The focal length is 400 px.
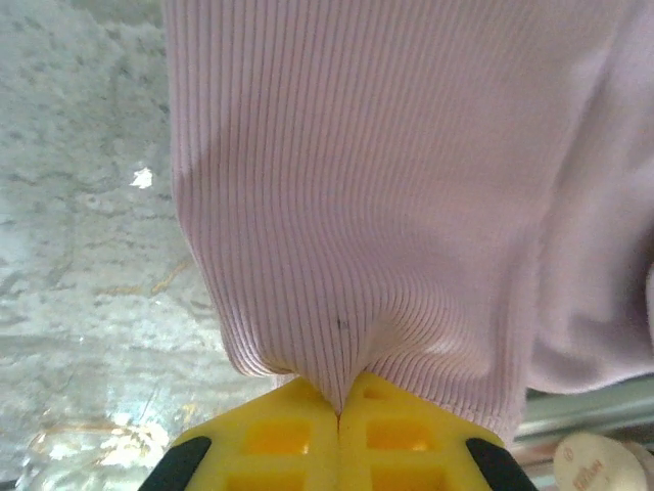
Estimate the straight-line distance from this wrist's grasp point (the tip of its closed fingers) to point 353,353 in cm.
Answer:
1.7

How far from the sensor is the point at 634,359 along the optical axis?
0.438 ft

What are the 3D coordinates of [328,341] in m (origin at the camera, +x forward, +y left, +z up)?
(0.082, 0.001, -0.019)

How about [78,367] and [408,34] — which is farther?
[78,367]

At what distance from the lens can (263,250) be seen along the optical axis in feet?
0.269

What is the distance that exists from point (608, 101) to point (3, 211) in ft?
0.417

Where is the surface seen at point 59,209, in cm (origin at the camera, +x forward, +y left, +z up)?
(8.0, 5.5, 0.7)

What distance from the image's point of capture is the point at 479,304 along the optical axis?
0.348ft

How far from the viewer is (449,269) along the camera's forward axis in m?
0.099

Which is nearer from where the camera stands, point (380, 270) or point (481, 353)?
point (380, 270)

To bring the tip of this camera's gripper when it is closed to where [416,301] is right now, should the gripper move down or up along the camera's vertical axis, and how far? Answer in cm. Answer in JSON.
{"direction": "up", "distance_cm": 2.2}

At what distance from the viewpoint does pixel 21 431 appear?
11.8cm

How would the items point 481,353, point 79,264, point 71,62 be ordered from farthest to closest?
point 481,353 > point 79,264 > point 71,62

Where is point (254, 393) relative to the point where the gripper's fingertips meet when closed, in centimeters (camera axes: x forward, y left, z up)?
(3.3, 2.6, -1.1)

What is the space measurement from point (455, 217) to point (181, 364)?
84 mm

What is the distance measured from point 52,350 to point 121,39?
0.080 meters

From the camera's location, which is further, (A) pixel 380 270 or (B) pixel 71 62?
(A) pixel 380 270

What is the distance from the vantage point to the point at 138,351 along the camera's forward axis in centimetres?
10.7

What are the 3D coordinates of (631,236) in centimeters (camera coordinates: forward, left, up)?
(10.8, -8.2, 0.3)

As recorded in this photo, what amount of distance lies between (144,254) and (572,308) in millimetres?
119

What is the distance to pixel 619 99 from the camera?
3.36 inches

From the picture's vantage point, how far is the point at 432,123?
0.081 metres

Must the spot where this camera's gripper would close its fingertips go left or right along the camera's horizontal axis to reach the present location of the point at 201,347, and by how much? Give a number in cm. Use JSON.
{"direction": "left", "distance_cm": 3.7}

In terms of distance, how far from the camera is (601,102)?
86mm

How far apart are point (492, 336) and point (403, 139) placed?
0.205ft

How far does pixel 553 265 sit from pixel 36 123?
0.401 ft

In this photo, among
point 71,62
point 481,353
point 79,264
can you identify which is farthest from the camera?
point 481,353
